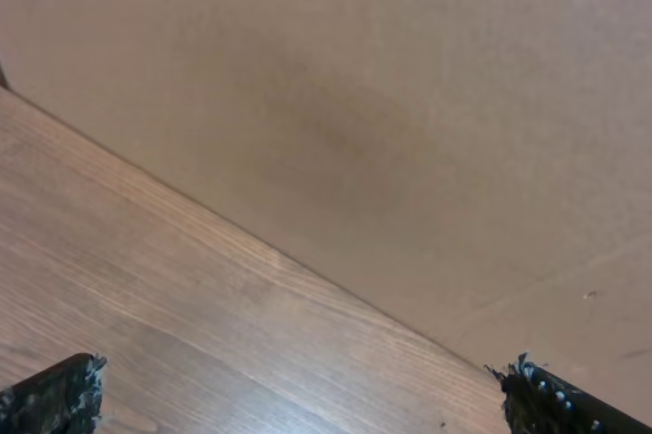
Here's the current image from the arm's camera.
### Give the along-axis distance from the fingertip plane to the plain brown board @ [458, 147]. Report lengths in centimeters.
27.2 cm

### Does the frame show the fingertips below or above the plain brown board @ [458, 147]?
below

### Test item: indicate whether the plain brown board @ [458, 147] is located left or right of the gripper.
right

